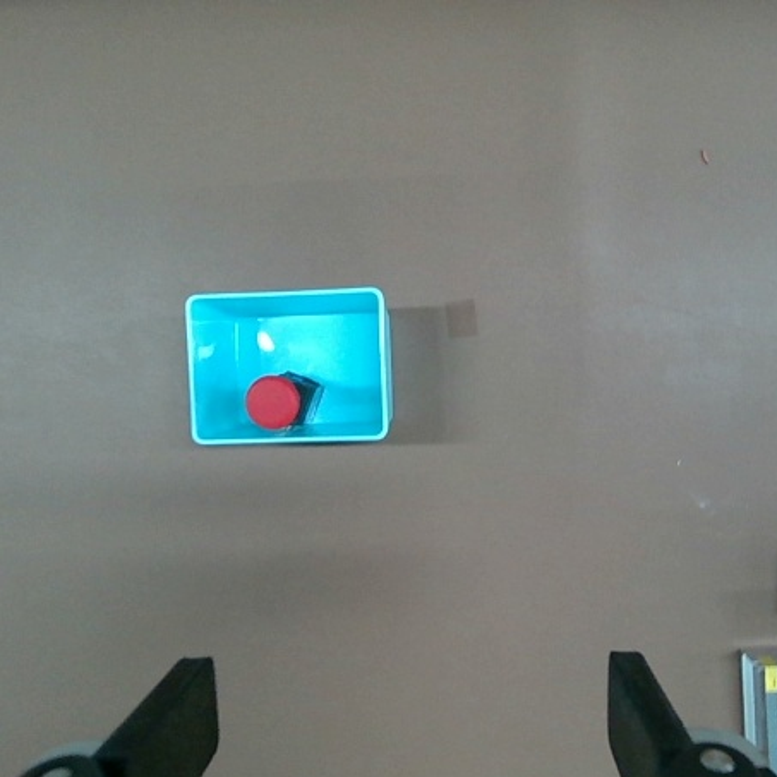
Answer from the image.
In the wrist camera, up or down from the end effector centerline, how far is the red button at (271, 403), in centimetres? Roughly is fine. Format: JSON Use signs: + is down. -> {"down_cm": -5}
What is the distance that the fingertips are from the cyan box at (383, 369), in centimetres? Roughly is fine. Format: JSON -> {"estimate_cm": 33}
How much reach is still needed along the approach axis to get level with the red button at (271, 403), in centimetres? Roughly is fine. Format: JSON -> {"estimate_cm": 31}
